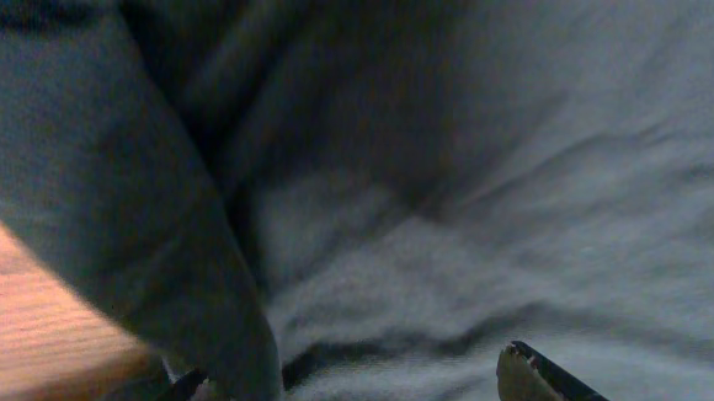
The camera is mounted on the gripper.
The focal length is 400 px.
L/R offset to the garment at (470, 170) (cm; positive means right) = 3.0
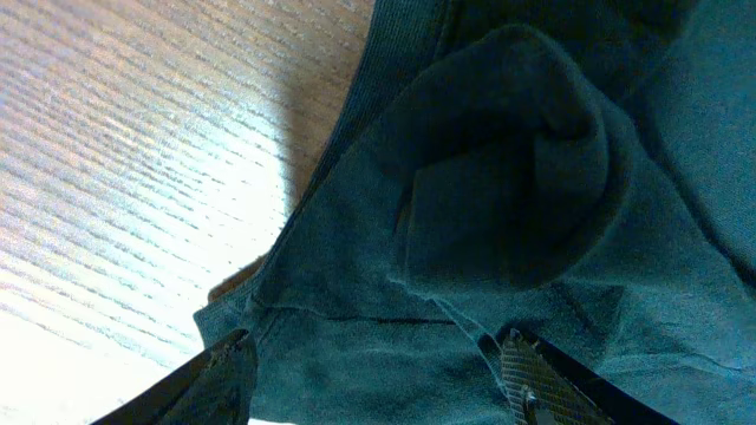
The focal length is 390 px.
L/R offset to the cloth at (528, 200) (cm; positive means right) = 3.8
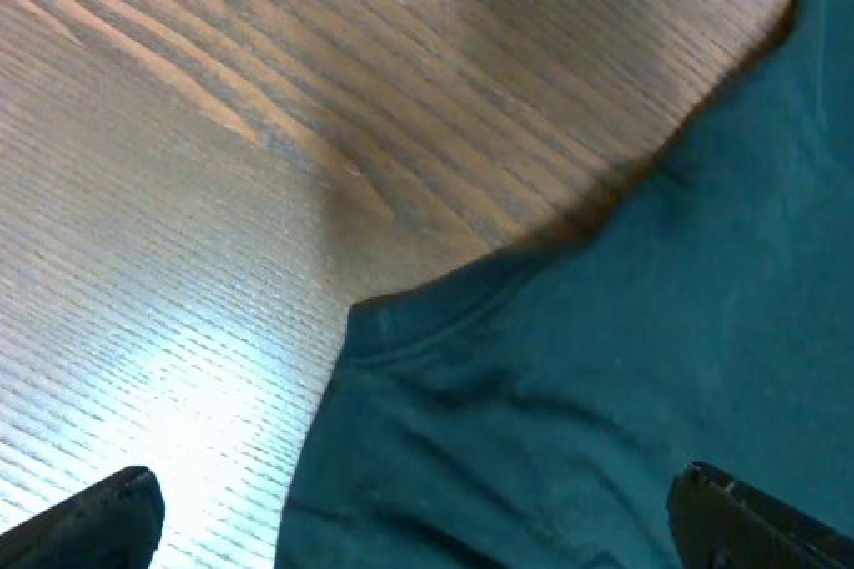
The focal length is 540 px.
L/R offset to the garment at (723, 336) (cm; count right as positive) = 14.5
